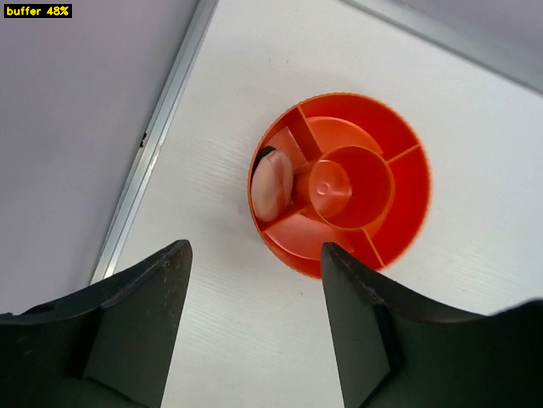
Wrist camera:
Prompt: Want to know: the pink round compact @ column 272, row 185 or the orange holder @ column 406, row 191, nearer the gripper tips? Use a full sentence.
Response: The fingertips lie closer to one of the pink round compact @ column 272, row 185 and the orange holder @ column 406, row 191: the pink round compact.

